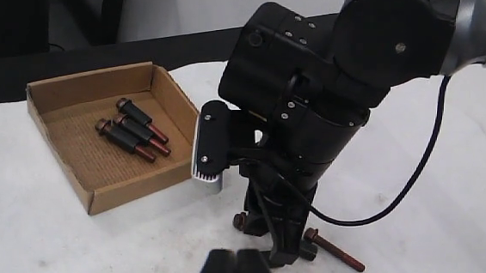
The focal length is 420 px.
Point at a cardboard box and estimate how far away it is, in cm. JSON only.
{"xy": [135, 190], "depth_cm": 42.3}
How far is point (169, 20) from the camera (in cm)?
135.6
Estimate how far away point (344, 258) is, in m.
0.467
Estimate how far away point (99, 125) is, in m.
0.470
